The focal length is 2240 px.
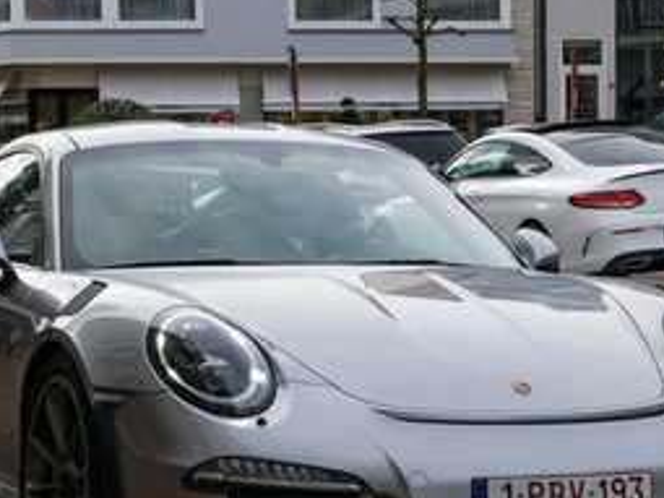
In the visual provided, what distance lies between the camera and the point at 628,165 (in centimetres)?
1990

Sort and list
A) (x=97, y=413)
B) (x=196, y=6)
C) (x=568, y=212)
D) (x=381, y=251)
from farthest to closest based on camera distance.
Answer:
(x=196, y=6)
(x=568, y=212)
(x=381, y=251)
(x=97, y=413)

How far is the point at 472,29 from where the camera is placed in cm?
5370

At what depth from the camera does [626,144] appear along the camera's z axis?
20365 millimetres

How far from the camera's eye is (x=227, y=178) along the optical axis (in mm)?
6982

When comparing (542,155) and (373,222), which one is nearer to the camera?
(373,222)

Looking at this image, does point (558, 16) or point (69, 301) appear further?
point (558, 16)

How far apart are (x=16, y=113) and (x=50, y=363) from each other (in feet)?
160

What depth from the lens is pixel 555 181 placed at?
20.2 metres

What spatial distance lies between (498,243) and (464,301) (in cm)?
106

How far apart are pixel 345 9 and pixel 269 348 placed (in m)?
48.4

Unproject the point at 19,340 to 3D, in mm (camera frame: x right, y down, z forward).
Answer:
(-895, 262, 6481)

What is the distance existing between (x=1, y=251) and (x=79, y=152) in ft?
2.18

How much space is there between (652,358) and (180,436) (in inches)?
50.9

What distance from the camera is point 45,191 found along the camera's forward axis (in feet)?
23.0

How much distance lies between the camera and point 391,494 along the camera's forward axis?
530 cm

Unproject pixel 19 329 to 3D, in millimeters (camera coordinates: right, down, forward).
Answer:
(-898, 232, 6497)

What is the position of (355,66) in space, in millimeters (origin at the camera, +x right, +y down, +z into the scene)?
(566, -4384, 53931)

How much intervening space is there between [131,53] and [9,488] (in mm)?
46474

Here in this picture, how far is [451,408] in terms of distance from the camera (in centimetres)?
547

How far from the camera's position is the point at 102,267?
21.6ft

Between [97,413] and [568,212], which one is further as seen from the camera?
[568,212]

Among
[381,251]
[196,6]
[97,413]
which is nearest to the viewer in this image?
[97,413]
